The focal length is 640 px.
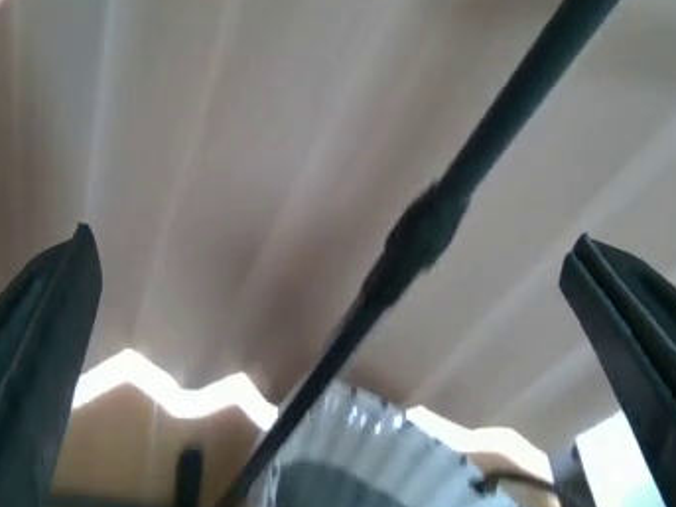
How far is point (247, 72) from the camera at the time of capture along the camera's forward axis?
63.9cm

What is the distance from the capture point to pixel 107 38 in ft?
1.942

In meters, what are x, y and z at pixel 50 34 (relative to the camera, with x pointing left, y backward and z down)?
(0.265, -0.578, -0.202)

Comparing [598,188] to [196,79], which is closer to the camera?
[196,79]

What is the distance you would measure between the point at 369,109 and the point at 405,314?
16.39 inches

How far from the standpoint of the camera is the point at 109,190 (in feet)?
2.441

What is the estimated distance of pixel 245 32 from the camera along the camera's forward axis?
0.606 meters

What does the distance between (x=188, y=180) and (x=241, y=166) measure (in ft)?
0.215

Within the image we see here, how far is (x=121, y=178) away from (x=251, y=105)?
0.185 metres

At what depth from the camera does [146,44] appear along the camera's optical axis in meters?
0.603

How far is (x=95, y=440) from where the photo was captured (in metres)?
0.962

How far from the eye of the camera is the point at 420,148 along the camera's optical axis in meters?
0.774

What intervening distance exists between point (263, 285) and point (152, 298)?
0.165 meters

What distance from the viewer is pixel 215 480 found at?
3.306ft

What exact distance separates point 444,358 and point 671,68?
1.897 feet

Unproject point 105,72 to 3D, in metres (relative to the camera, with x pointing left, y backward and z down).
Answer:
(0.228, -0.620, -0.178)

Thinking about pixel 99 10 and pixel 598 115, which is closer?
pixel 99 10

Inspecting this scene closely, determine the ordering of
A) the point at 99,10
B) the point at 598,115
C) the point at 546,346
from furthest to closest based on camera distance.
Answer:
the point at 546,346 → the point at 598,115 → the point at 99,10

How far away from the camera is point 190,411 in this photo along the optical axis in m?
1.064

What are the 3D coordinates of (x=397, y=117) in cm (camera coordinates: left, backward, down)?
(-6.5, -72.4, -15.0)

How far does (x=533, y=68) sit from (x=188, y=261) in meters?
0.620

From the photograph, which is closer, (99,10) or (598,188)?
(99,10)

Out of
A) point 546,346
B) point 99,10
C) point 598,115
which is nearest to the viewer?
point 99,10
